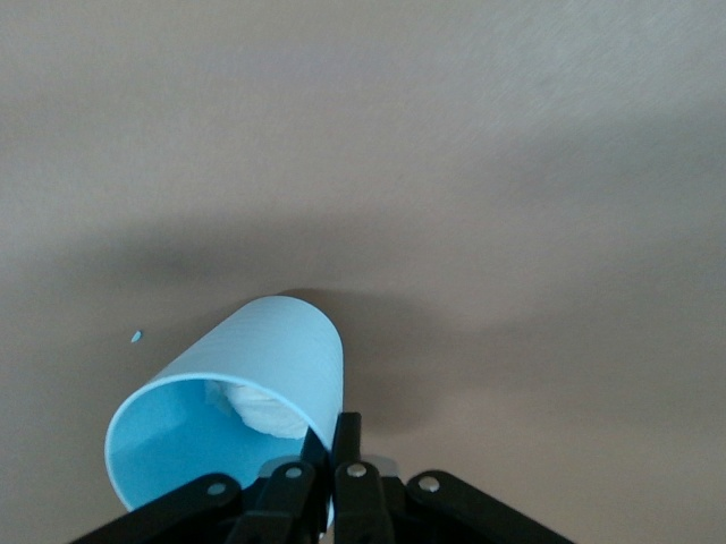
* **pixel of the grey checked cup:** can't see any grey checked cup
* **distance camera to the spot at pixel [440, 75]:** 184 millimetres
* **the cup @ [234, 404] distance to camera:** 200 millimetres
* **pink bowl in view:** false
